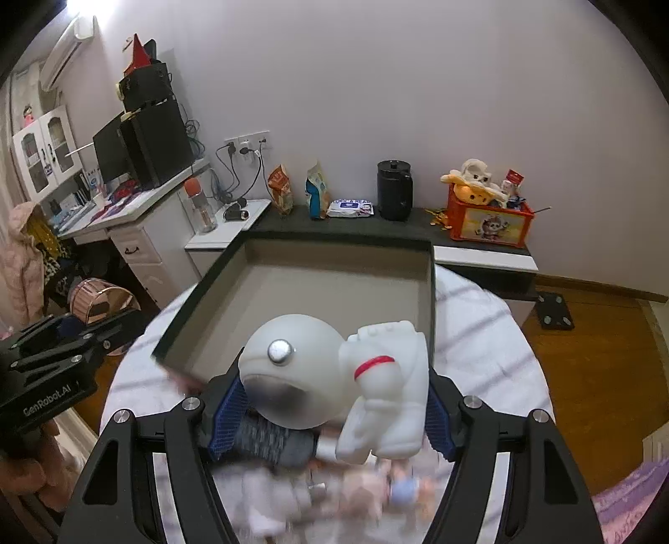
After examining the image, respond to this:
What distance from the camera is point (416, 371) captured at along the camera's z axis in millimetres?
83

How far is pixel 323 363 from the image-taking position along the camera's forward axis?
8.7 centimetres

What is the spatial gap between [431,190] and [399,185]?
0.729 feet

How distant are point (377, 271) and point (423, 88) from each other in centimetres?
85.1

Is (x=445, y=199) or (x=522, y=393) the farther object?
(x=445, y=199)

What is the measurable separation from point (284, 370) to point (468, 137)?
1.10 meters

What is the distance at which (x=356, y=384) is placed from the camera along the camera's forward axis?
0.278 ft

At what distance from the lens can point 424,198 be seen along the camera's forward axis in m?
1.04

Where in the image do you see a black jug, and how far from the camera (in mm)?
(393, 191), 906 mm

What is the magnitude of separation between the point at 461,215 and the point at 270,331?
2.998 feet

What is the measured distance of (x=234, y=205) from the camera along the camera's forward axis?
1132 millimetres

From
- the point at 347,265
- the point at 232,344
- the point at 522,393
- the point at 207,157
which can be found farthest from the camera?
the point at 207,157

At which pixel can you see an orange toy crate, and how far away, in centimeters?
(487, 220), 78.7 centimeters

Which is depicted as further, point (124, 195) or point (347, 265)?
point (124, 195)

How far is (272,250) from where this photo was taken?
38.5 cm

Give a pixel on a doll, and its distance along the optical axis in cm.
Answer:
(402, 490), 14.3 cm

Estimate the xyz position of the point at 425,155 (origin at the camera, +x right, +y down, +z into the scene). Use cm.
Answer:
(38.9, -53.1, 90.2)

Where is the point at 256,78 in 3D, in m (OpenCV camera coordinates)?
(-0.307, -0.871, 0.787)

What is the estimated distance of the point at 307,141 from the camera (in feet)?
3.19

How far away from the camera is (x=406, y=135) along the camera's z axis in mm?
864
